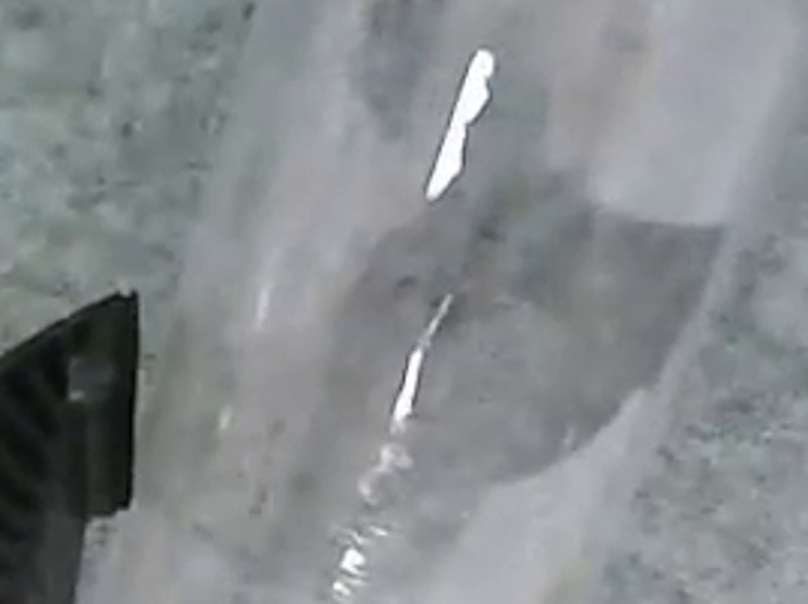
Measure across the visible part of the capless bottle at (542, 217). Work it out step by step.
Real size ≈ 5.4 cm
Opposite edges: (231, 85), (712, 289)
Size in the image = √((712 − 231)² + (289 − 85)²) = 522 px
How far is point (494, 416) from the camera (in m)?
0.13
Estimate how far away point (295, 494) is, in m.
0.14
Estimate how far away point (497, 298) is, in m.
0.13
